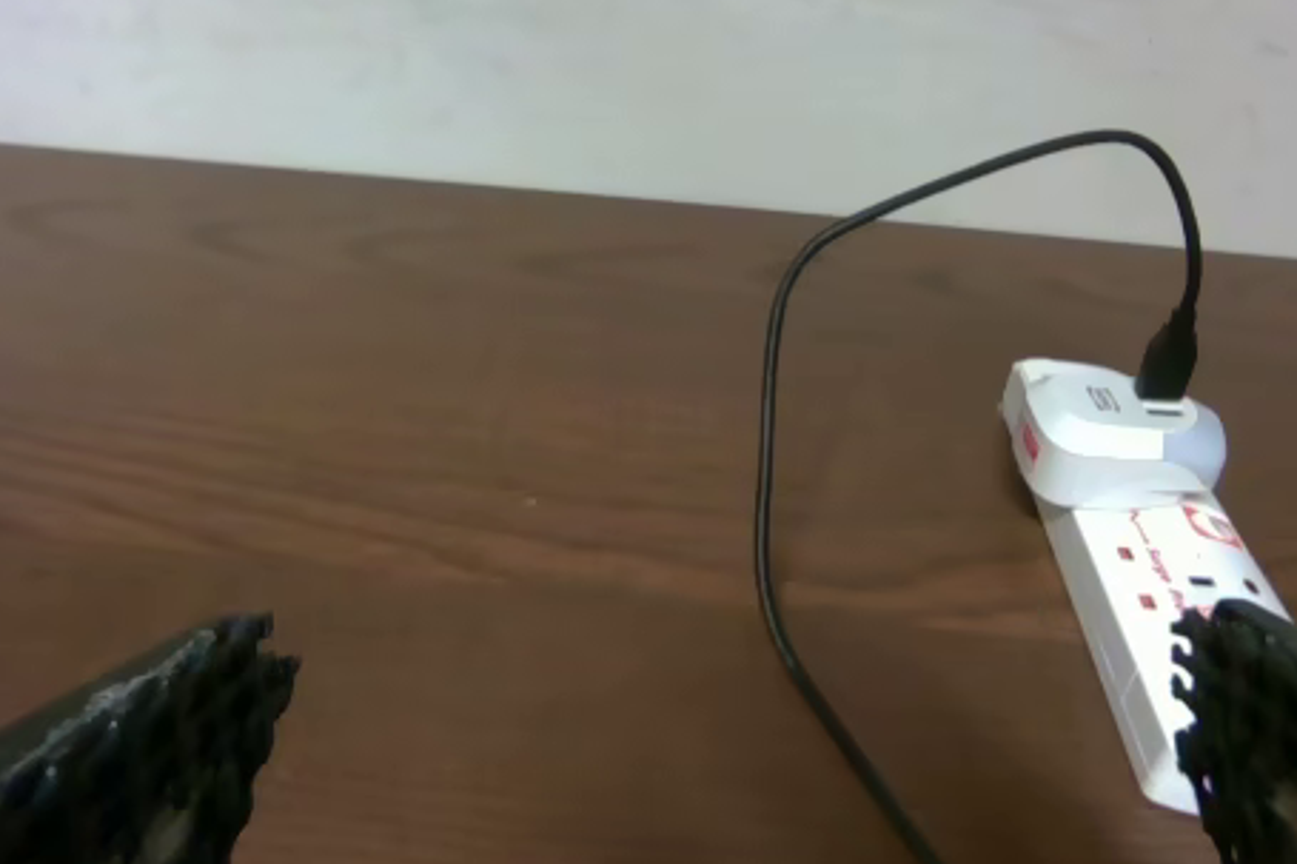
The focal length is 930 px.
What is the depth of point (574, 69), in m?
0.578
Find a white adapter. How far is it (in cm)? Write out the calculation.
Pixel: (1121, 454)
Endpoints: (1072, 599), (1237, 537)
Size in the image = sqrt((1237 - 1072)**2 + (599 - 537)**2) = 176 px
Actual size ~ 6.0 cm
Depth = focal length * actual size / size in the image = 930 * 6.0 / 176 = 31.7 cm
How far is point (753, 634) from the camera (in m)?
0.306
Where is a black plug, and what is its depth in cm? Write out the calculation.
Pixel: (1170, 352)
Endpoints: (1156, 401), (1186, 309)
Size in the image = sqrt((1186 - 1156)**2 + (401 - 309)**2) = 97 px
Actual size ~ 3.5 cm
Depth = focal length * actual size / size in the image = 930 * 3.5 / 97 = 33.6 cm
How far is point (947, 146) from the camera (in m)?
0.588
